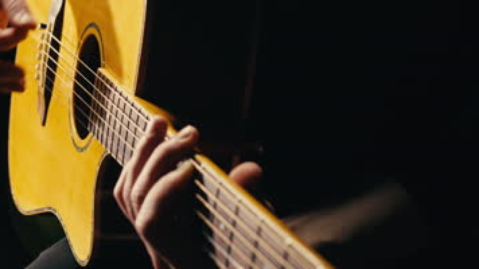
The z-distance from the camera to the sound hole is 70.3 centimeters.
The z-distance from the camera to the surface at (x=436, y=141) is 62.3 centimeters.
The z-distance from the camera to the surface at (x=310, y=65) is 63.9 centimeters.
